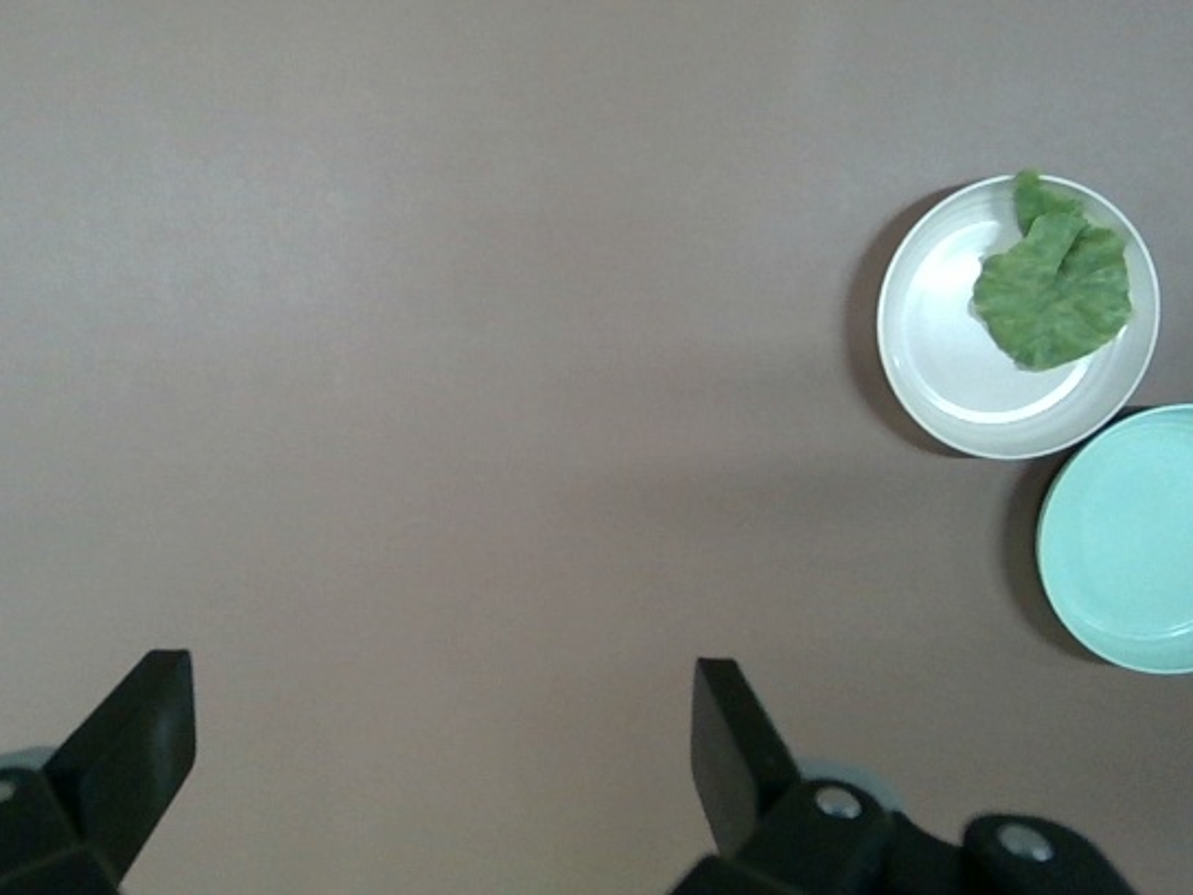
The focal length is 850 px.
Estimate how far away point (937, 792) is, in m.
0.65
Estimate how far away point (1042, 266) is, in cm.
58.4
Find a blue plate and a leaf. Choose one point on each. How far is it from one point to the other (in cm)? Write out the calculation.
Blue plate: at (1117, 512), depth ~ 61.3 cm
Leaf: at (1053, 292), depth ~ 58.9 cm
Offset across the image ~ 16.9 cm
Depth offset = 61.3 - 58.9 = 2.4 cm
Straight-line distance = sqrt(offset across the image**2 + depth offset**2) = sqrt(16.9**2 + 2.4**2) = 17.1 cm
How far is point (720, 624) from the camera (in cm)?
63.3
